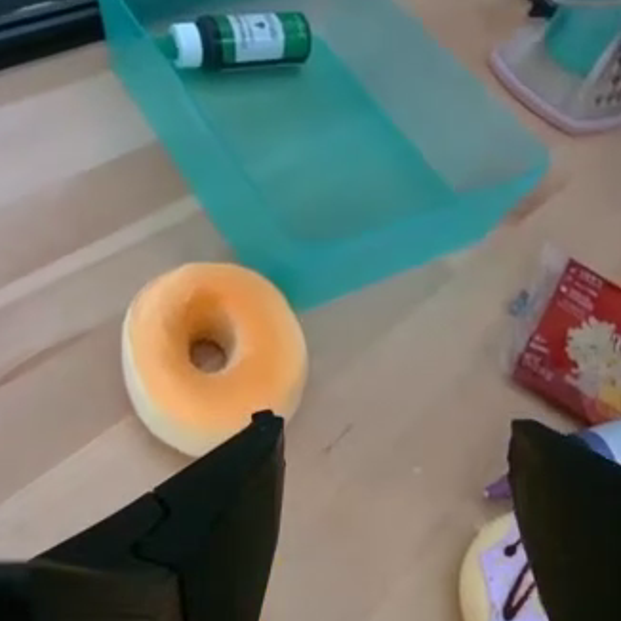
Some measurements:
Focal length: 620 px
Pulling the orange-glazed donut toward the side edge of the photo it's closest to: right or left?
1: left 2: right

1: left

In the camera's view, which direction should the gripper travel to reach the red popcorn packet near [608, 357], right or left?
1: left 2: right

2: right

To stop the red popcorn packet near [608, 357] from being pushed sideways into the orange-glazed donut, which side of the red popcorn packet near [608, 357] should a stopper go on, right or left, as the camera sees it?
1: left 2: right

1: left

